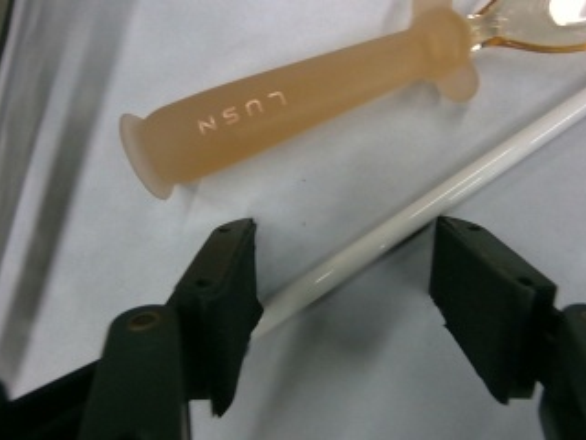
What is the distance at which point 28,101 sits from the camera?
0.10 metres

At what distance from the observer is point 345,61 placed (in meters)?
0.09

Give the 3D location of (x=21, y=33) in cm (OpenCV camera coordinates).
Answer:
(-6.7, -4.6, 10.0)

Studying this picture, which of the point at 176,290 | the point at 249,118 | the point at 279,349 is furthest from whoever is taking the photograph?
the point at 279,349

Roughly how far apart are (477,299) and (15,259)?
115mm

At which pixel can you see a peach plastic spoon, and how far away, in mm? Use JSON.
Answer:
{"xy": [292, 114], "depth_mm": 91}

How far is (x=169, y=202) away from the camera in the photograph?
0.346ft

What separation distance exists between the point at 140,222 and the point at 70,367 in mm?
47

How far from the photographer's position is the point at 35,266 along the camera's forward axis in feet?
0.36

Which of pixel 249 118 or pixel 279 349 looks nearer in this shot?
pixel 249 118

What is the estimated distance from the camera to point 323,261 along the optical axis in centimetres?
10.5

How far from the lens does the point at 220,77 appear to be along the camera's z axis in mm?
99

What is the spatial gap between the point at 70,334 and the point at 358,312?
0.08m

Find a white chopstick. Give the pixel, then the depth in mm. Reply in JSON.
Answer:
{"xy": [477, 178], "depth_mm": 99}

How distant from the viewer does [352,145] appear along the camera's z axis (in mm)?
100

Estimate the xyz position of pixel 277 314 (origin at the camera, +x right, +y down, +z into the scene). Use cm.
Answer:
(-0.4, 2.6, 10.8)

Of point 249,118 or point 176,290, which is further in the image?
point 249,118

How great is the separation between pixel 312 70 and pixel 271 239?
1.69 inches

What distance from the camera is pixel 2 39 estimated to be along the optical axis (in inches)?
3.88
